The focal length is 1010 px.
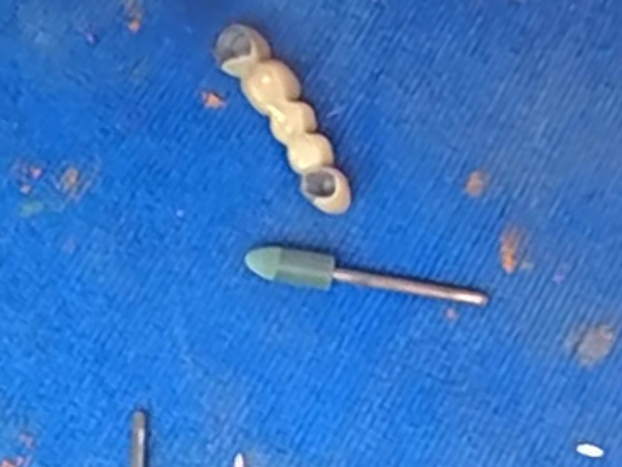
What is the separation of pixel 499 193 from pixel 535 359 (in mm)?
30

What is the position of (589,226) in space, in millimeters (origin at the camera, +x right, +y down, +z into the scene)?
(49, -1, 181)

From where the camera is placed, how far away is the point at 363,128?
0.18 m

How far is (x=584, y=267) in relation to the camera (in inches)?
7.07

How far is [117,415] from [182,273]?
0.085ft

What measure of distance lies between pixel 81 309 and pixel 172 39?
5.2 cm

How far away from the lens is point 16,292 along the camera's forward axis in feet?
0.56

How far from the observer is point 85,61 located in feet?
0.59

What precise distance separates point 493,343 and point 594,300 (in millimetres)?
20

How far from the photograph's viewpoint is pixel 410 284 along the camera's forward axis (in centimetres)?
17.5

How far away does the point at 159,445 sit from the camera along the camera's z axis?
16.8 cm

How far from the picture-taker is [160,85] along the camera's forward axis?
180mm

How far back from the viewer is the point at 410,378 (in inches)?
6.82

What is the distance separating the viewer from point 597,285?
179mm

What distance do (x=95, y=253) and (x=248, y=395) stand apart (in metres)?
0.04

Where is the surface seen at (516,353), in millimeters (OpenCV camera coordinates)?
(35, 20, 176)

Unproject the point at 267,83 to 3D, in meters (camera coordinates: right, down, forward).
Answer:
(-0.008, -0.026, 0.173)
